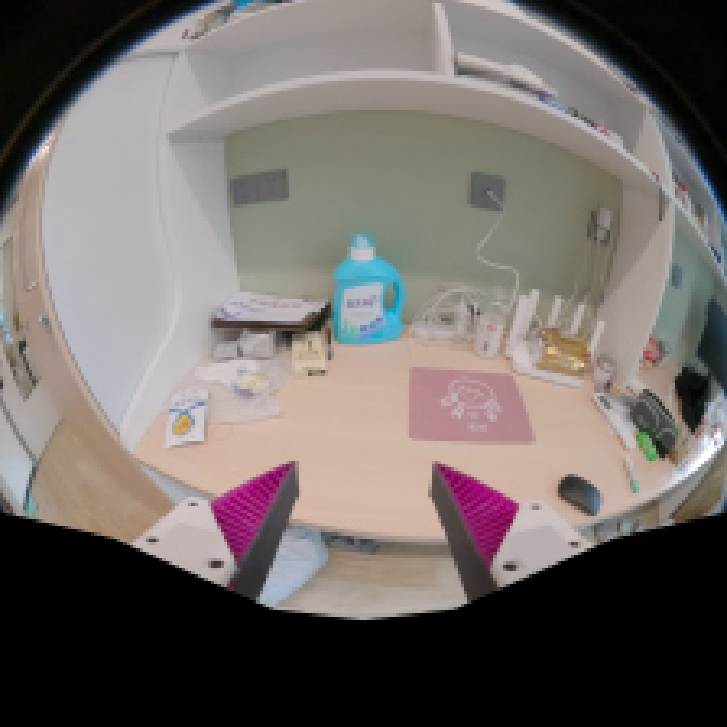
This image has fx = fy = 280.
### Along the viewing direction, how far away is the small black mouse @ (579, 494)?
Looks like 34.2 cm.

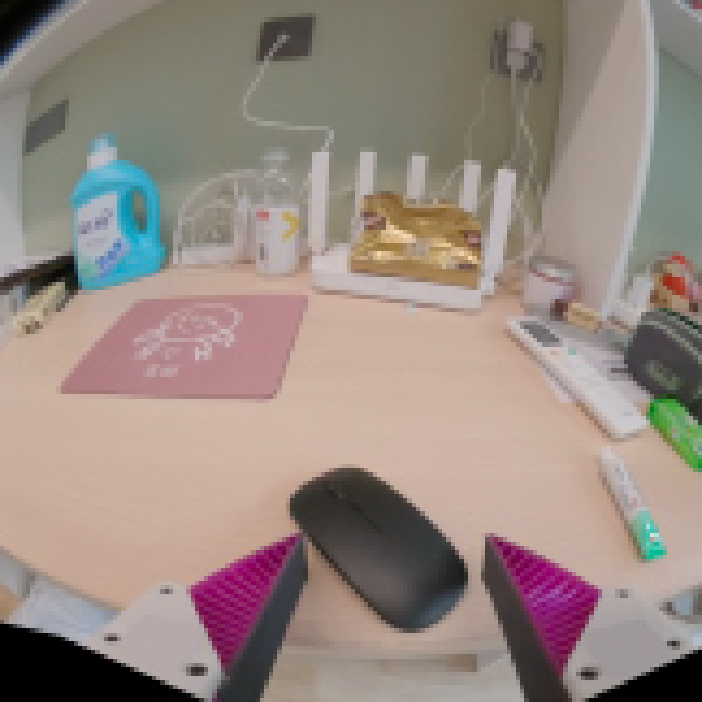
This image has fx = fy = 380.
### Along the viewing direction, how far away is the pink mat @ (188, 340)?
Looks like 39.2 cm.

